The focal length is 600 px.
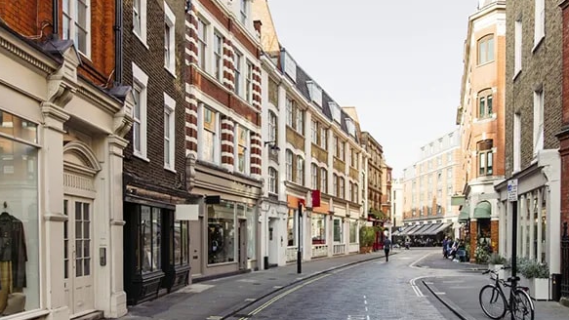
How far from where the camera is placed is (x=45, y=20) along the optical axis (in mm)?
9975

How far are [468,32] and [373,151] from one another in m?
30.2

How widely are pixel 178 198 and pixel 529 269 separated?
1006cm

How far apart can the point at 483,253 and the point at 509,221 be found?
11.2m

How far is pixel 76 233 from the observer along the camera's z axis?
1158 cm

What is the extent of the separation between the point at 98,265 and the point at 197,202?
980 cm

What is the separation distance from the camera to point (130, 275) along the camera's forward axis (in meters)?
14.0

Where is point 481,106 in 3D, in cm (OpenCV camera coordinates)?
(1156, -312, 3514)

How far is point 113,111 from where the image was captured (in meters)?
12.5

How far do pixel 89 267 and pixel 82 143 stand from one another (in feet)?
8.28

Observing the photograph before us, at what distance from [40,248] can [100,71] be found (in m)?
4.43

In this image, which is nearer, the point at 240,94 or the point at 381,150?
the point at 240,94

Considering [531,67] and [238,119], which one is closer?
[531,67]

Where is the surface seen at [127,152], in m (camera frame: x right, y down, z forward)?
(-3.63, -0.17, 13.87)

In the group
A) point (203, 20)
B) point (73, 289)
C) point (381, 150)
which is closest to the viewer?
point (73, 289)

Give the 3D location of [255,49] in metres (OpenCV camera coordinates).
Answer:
(-1.41, -5.34, 28.91)

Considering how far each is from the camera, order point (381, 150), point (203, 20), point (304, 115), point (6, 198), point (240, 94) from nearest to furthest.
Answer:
1. point (6, 198)
2. point (203, 20)
3. point (240, 94)
4. point (304, 115)
5. point (381, 150)

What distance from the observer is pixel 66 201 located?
36.5ft

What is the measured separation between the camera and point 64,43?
391 inches

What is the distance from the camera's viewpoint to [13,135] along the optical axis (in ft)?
29.7

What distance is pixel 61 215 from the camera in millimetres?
10014

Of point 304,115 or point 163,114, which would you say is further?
point 304,115

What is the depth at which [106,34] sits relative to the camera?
1286 cm
